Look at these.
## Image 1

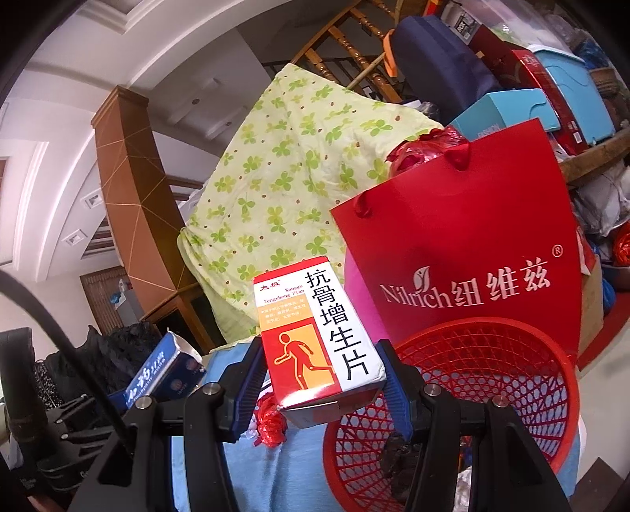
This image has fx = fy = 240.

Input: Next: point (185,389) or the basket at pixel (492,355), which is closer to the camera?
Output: point (185,389)
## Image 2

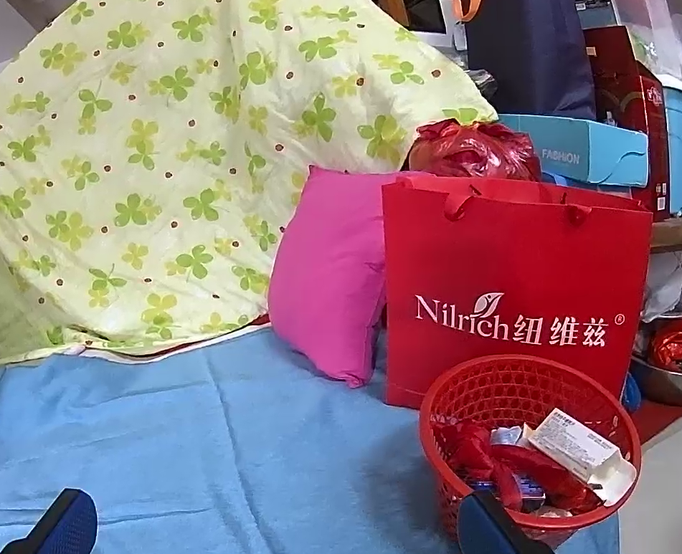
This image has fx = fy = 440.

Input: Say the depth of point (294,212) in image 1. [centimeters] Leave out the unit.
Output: 117.9
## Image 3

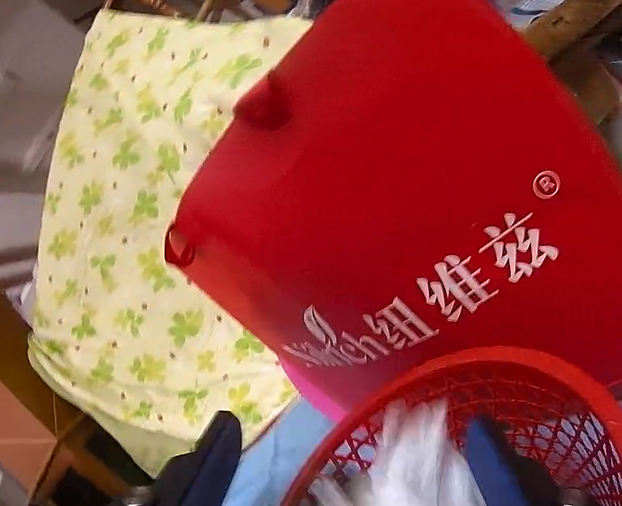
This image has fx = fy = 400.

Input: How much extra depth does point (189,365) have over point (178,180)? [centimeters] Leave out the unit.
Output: 20.5
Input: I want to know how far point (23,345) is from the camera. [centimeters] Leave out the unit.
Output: 124.7
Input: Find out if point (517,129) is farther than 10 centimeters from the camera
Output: Yes.
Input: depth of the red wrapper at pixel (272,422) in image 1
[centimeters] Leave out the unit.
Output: 39.0
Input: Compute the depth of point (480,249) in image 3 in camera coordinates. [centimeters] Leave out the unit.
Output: 19.7
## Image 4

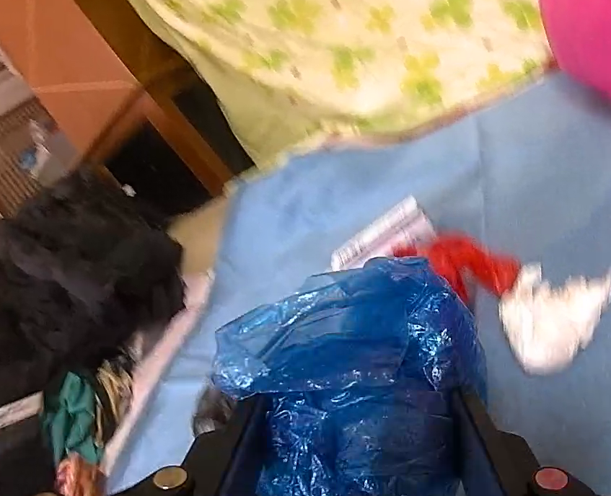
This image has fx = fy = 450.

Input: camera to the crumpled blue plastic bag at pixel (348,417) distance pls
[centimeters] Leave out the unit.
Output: 10.1
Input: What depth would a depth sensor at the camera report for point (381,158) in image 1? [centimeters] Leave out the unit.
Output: 59.8
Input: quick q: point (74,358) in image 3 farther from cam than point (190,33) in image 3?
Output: Yes.
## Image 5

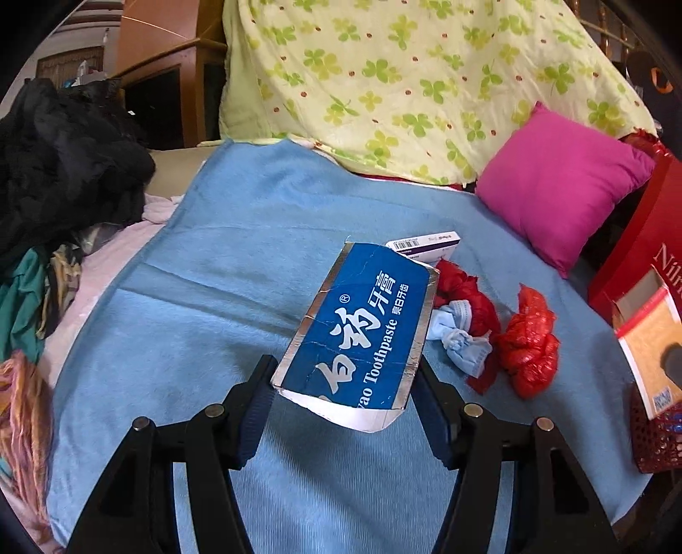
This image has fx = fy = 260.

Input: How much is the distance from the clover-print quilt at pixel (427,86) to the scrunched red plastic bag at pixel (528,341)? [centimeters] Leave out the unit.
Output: 88.8
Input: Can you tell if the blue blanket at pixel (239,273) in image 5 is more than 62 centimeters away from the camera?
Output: No.
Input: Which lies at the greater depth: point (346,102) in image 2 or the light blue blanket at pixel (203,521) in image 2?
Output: point (346,102) in image 2
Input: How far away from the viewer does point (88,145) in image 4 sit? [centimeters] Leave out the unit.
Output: 122.9
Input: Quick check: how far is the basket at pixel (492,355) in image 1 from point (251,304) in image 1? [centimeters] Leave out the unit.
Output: 107.2
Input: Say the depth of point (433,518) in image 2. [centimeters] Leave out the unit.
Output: 43.7
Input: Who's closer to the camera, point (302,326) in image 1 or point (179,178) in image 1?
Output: point (302,326) in image 1
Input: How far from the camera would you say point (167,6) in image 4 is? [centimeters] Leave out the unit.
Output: 104.4
